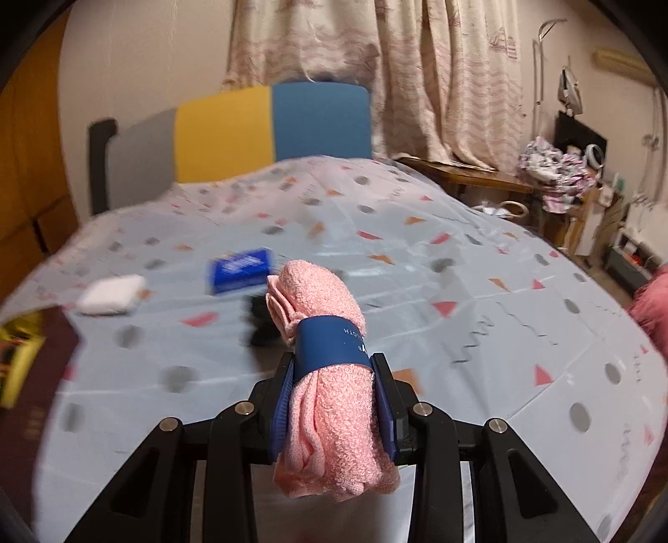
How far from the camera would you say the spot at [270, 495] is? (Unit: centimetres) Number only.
11.5
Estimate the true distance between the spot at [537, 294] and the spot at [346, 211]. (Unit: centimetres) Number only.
33.3
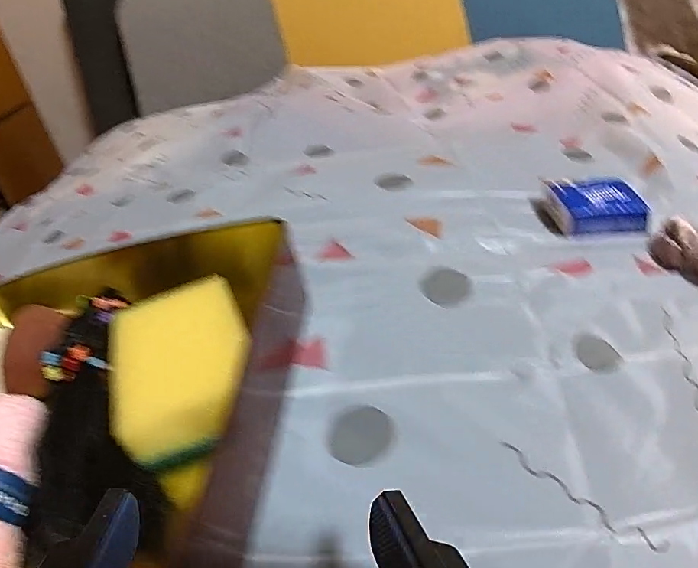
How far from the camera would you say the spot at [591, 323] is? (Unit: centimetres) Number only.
24.5
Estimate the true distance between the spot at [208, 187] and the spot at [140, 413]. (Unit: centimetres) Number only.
34.9
